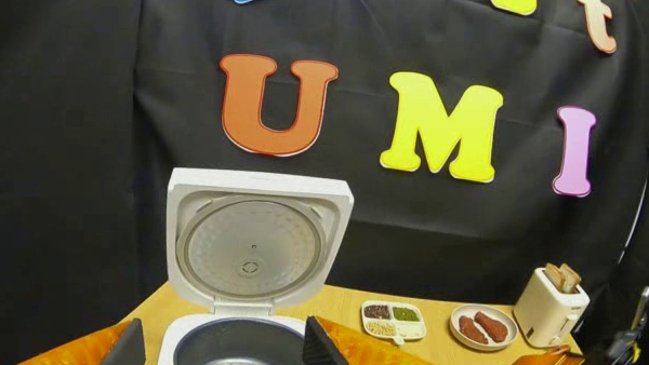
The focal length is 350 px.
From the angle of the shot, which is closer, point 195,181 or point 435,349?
point 195,181

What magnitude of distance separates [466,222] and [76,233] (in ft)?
3.41

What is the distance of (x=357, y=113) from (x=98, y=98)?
67.2 centimetres

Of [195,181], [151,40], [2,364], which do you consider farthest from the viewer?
[151,40]

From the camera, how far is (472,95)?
0.86m

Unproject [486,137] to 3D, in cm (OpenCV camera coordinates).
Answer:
(45.4, -13.2, 87.3)

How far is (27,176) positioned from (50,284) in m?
0.32

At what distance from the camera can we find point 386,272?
94.1cm

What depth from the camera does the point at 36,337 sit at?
562 mm

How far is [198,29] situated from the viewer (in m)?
0.84

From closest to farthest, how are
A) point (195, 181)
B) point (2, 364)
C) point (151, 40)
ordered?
1. point (195, 181)
2. point (2, 364)
3. point (151, 40)

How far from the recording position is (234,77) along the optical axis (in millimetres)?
869

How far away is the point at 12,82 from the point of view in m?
0.46

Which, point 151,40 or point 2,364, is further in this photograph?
point 151,40

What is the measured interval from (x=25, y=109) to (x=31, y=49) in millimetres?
159

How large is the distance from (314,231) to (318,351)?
0.30 metres

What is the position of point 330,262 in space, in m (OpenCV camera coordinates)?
(0.011, 0.123, 0.458)

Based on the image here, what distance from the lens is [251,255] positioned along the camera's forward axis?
1.414 ft

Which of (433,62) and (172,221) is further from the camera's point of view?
(433,62)

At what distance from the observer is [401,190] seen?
91.1 cm

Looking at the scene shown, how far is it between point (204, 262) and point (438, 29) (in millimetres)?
873

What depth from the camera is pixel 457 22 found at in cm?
82.4

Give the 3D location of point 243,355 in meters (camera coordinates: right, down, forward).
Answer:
(-0.106, 0.303, 0.457)
